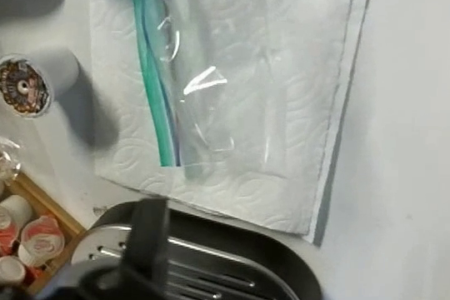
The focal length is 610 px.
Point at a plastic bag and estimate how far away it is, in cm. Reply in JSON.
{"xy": [206, 55], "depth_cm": 40.9}
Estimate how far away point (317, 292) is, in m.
0.464
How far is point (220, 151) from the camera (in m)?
0.439
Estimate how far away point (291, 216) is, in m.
0.441
